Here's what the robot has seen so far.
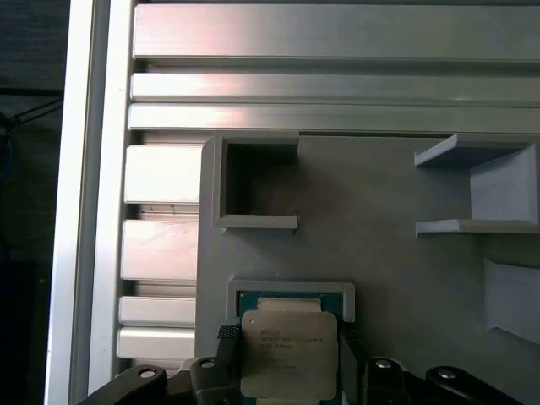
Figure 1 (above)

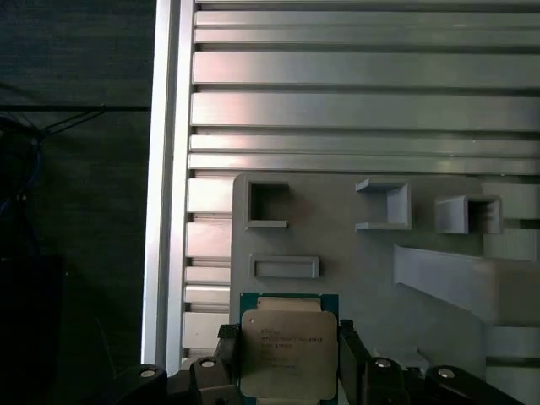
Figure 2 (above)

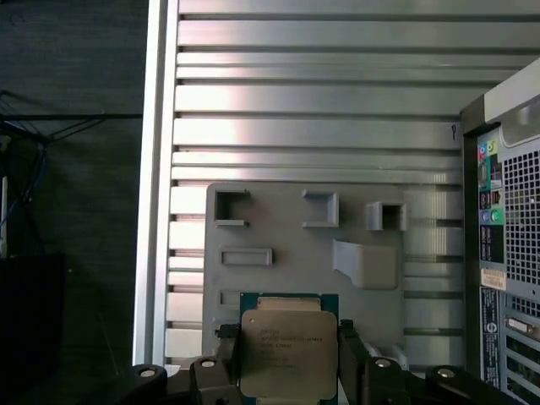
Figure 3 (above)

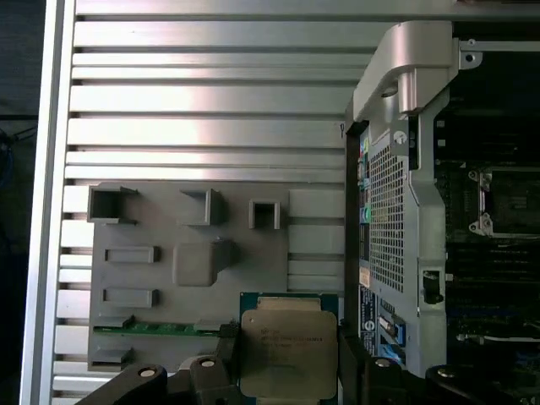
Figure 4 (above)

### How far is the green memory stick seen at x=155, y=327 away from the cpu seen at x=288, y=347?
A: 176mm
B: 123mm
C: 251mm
C

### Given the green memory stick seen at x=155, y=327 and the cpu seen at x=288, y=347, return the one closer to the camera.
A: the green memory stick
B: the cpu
B

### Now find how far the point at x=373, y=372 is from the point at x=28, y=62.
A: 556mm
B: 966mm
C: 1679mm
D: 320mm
C

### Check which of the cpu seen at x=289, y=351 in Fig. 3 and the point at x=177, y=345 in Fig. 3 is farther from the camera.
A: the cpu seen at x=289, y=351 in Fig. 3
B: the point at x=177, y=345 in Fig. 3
B

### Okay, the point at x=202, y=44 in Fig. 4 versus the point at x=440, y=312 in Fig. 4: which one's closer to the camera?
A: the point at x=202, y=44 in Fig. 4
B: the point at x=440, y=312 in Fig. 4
B

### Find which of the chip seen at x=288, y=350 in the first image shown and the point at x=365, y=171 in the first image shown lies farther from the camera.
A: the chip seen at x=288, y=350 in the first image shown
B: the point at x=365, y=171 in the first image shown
B

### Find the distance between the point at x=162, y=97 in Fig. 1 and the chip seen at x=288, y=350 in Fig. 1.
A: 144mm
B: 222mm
A

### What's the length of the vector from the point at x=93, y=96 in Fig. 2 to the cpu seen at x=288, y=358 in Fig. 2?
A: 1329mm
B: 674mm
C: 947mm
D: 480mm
A

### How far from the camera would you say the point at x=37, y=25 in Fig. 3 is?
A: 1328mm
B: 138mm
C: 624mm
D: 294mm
A

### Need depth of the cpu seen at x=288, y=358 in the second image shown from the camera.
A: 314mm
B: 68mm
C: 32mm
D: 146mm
D

